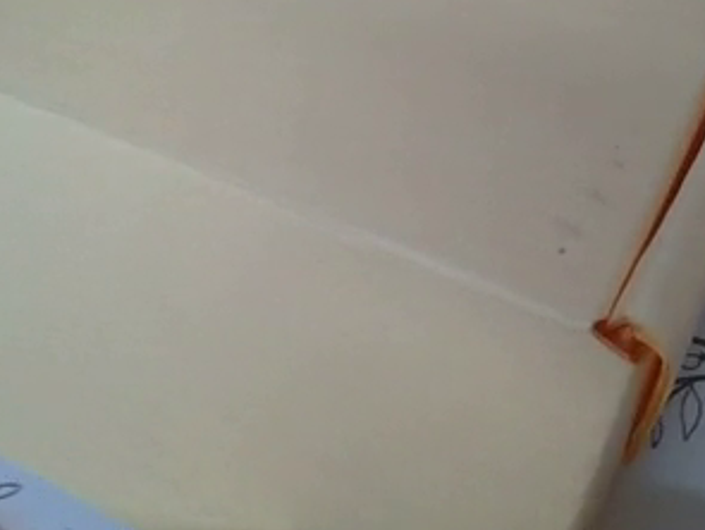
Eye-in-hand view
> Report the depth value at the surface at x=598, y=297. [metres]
0.085
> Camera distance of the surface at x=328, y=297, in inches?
3.6
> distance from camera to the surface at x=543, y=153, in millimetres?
90
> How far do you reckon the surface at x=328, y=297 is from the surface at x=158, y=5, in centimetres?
3.9
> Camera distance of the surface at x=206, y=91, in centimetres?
10.0
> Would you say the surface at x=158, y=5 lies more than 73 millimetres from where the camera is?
Yes
